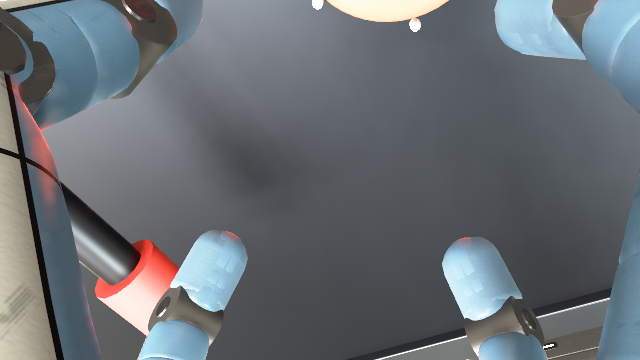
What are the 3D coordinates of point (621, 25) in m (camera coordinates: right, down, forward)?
(0.044, -0.023, 0.075)

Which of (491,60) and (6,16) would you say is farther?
(491,60)

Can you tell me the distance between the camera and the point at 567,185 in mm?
385

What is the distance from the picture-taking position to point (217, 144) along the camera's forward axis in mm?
381

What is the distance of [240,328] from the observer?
1.731 ft

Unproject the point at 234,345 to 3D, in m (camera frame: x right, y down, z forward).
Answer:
(-0.093, 0.179, 0.548)

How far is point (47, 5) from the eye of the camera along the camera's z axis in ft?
0.244

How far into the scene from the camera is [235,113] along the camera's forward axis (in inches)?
14.27

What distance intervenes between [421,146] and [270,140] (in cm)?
11.1

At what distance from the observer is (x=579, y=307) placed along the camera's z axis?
459 millimetres

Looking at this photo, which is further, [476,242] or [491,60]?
[491,60]

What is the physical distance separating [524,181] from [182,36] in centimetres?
33.7

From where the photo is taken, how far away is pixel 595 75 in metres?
0.328

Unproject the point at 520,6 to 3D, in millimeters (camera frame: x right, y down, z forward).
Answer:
(40, -34, 101)

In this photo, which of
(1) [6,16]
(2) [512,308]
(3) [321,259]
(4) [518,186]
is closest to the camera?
(1) [6,16]

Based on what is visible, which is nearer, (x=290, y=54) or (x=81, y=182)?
(x=290, y=54)

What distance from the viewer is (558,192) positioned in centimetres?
39.0

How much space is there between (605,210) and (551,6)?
36.0 centimetres

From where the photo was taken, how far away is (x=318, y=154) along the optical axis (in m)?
0.381

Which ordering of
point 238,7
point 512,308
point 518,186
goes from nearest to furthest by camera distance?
point 512,308
point 238,7
point 518,186

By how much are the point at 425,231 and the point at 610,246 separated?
0.506ft

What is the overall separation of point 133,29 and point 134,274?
235 mm
